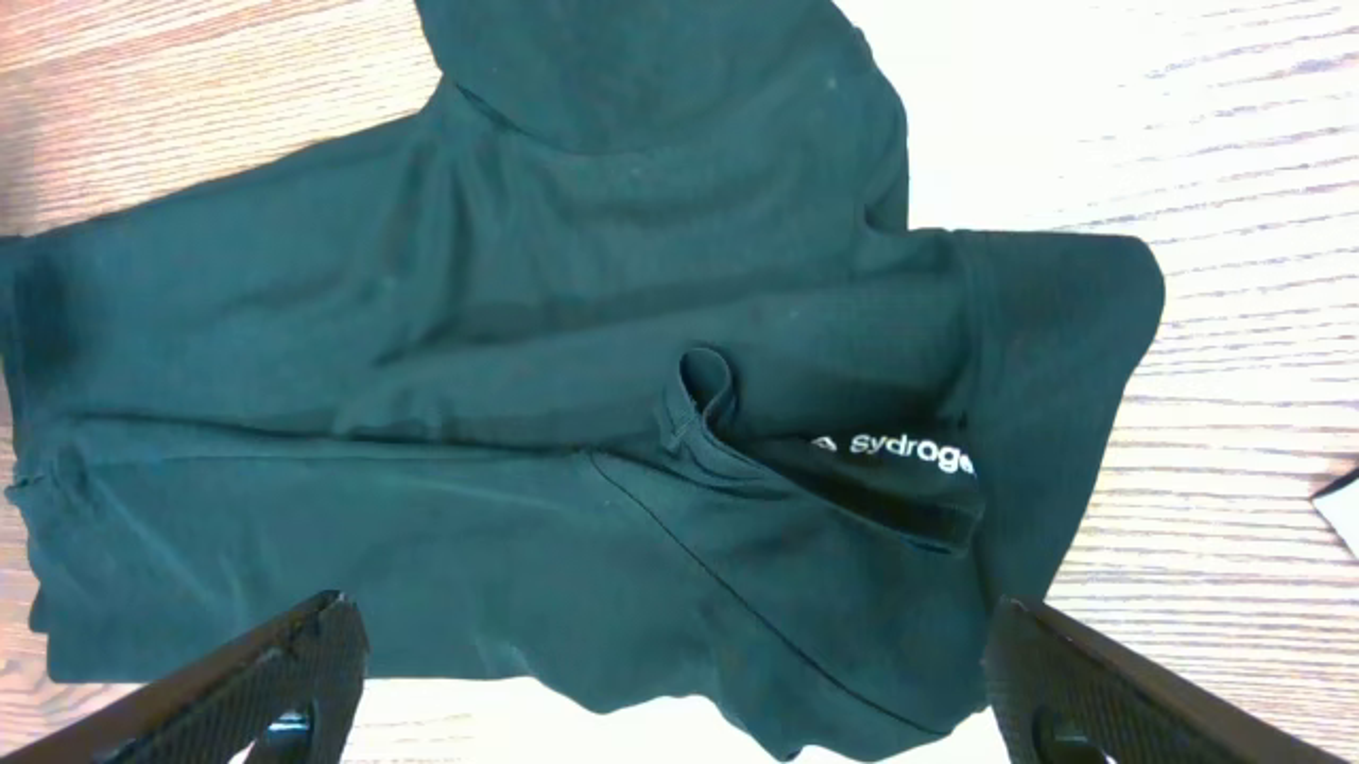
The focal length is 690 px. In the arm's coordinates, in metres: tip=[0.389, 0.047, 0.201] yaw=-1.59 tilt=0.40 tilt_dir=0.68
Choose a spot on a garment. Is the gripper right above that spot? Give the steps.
Garment: at (455, 372)
Going straight down, the gripper lands at: (803, 403)
Gap right in the picture ≈ -0.171 m
Gap up in the picture ≈ 0.007 m
Picture right, in the arm's axes = (cos(yaw), sin(yaw)) = (cos(-1.59), sin(-1.59)) = (-0.019, -1.000)
Picture up, in the arm's axes = (-sin(yaw), cos(yaw)) = (1.000, -0.019)
Move = gap right × picture right + gap up × picture up = -0.171 × (-0.019, -1.000) + 0.007 × (1.000, -0.019) = (0.010, 0.171) m
Goal = tip + move = (0.389, 0.047) + (0.010, 0.171) = (0.399, 0.218) m
Length of the move = √(0.010² + 0.171²) = 0.171 m
Lined up (within 0.02 m)? 0.171 ≥ 0.02, so no
